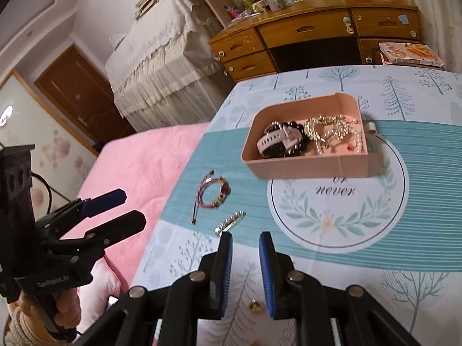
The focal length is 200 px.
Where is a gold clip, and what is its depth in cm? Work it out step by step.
Pixel: (230, 221)
Endpoints: (215, 233), (244, 211)
Size in the image = sqrt((244 - 215)**2 + (233 - 211)**2) = 36 px
Actual size ~ 5.5 cm
Depth = focal length * actual size / size in the image = 200 * 5.5 / 36 = 30.6 cm
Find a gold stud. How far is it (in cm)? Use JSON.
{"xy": [255, 307], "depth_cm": 20.8}
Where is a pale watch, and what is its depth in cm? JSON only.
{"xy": [277, 140], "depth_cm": 27.5}
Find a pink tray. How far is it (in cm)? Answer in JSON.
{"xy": [309, 166], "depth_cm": 24.8}
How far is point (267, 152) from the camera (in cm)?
28.5
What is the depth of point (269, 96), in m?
0.430
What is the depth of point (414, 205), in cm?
17.6
